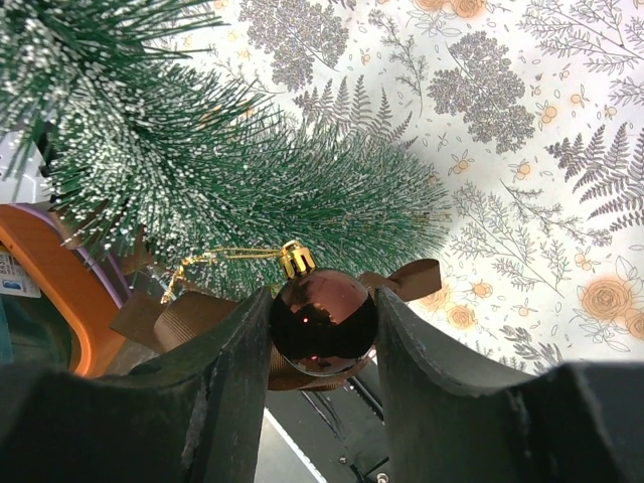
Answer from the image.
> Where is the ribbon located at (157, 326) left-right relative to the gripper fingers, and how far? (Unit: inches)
Left 2.6 in.
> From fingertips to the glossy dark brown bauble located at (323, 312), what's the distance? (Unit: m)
~0.019 m.
